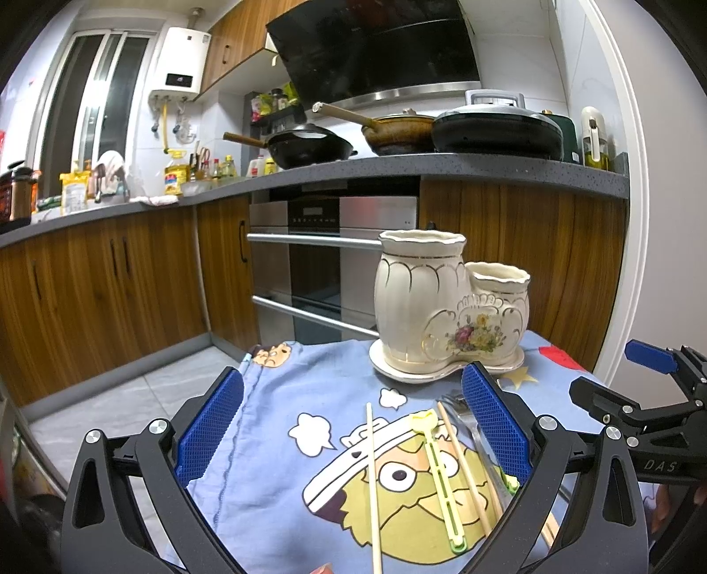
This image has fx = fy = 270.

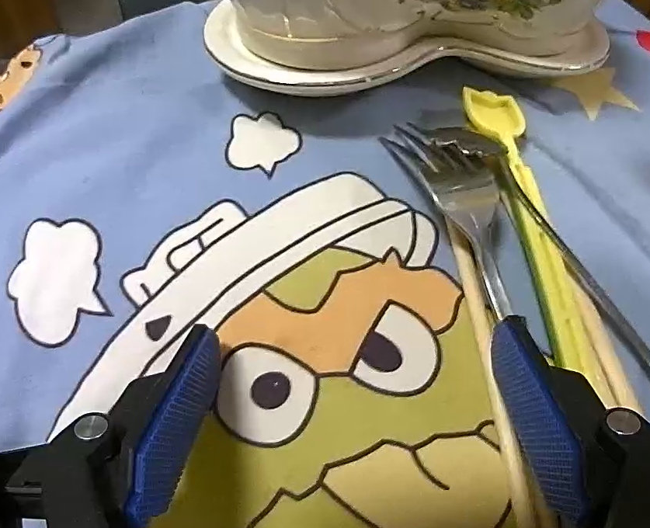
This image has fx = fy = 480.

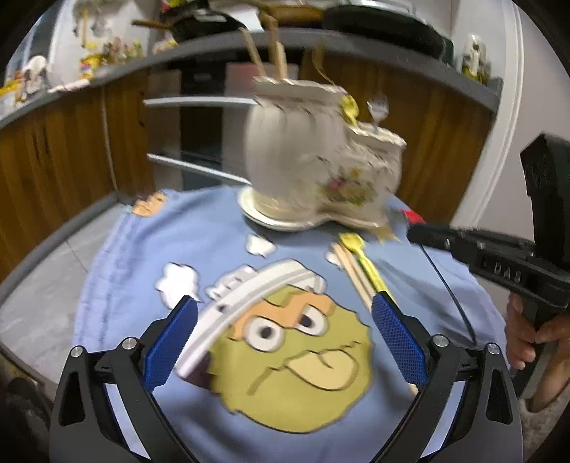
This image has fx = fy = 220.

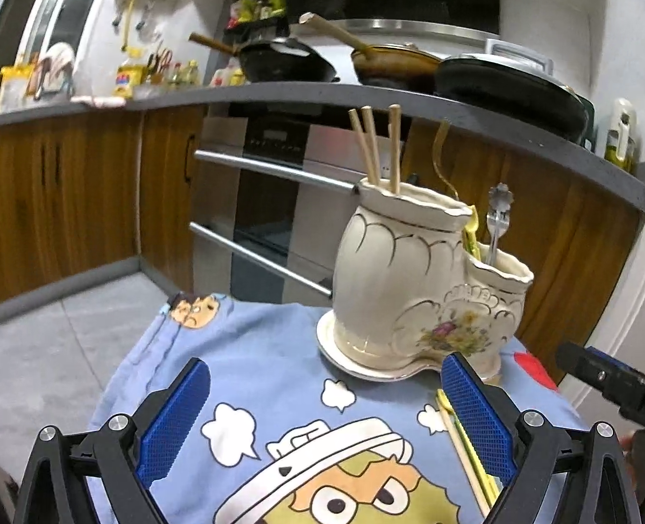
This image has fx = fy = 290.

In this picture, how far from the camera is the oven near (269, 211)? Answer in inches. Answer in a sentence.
From the viewpoint of this photo, the oven near (269, 211) is 26.4 in away.
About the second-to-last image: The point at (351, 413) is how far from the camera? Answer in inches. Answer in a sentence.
Seen from the camera, the point at (351, 413) lies at a depth of 4.0 in.
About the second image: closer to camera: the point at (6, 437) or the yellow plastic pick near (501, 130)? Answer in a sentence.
Of the two, the point at (6, 437) and the yellow plastic pick near (501, 130), the one nearest the camera is the point at (6, 437).
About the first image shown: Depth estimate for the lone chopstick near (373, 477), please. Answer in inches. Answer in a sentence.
In camera coordinates, the lone chopstick near (373, 477) has a depth of 6.4 in.
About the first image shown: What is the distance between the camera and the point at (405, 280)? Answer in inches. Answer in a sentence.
The camera is separated from the point at (405, 280) by 9.1 in.
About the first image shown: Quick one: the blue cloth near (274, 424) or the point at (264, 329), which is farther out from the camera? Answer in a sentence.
Of the point at (264, 329) and the blue cloth near (274, 424), the one sitting further away is the point at (264, 329).
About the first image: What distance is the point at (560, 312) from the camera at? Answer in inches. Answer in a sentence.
The camera depth at the point at (560, 312) is 16.4 in.
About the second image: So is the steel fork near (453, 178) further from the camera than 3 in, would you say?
yes
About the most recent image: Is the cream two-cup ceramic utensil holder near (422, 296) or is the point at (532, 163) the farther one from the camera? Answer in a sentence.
Of the cream two-cup ceramic utensil holder near (422, 296) and the point at (532, 163), the more remote from the camera is the point at (532, 163).
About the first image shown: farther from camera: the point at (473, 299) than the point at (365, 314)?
no
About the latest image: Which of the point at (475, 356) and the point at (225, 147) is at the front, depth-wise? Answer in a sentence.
Of the two, the point at (475, 356) and the point at (225, 147), the one nearest the camera is the point at (475, 356).
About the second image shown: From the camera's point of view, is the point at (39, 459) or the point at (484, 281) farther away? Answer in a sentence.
Given the point at (484, 281) and the point at (39, 459), the farther one from the lens is the point at (484, 281).
